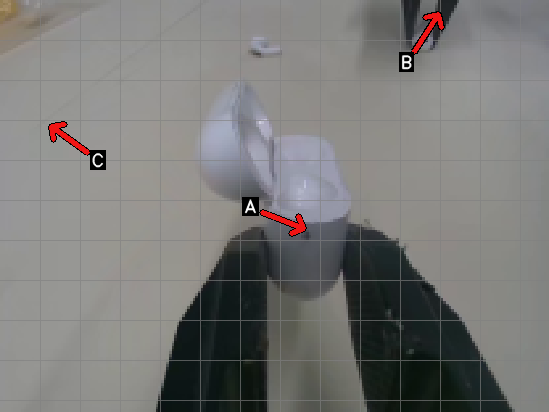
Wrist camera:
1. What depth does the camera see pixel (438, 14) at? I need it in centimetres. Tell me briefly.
Approximately 29.3 cm.
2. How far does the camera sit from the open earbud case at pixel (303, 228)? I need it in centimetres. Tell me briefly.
8.0 cm or so.
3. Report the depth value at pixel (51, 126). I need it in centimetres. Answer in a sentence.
Its depth is about 27.4 cm.
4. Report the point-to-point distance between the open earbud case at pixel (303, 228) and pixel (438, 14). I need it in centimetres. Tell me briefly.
About 29.1 cm, straight-line.
